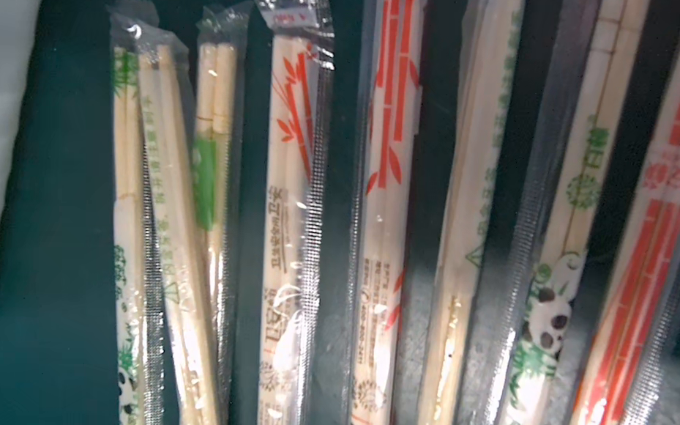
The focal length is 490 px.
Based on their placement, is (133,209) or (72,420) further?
(72,420)

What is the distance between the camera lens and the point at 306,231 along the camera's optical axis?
0.496 feet

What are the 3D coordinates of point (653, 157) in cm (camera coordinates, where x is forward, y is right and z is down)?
(10.9, 7.3, -1.2)

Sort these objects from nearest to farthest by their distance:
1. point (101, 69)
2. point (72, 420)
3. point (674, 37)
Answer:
point (674, 37), point (101, 69), point (72, 420)

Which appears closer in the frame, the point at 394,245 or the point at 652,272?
the point at 652,272

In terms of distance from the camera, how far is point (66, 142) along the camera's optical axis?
0.187 meters

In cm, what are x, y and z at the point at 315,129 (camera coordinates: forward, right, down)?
(14.6, -0.6, -2.2)

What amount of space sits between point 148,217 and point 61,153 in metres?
0.041

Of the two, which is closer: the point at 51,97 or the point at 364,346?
the point at 364,346

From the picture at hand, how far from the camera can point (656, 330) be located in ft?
0.375

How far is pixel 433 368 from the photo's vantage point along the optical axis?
139mm

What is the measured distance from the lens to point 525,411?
129 mm

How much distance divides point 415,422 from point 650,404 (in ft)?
0.213

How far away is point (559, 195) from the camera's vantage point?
4.69 inches

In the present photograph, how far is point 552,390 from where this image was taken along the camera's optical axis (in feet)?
0.415

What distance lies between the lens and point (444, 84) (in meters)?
0.130

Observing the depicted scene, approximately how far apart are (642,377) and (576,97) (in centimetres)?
6.8

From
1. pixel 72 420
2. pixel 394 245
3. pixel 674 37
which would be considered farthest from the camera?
pixel 72 420

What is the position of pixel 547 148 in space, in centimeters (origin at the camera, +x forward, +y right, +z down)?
(12.0, 5.2, -1.5)

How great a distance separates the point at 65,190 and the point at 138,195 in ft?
0.110

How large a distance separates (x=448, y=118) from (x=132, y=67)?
104 millimetres

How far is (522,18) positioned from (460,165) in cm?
3.6

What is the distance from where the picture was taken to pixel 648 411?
0.118 metres
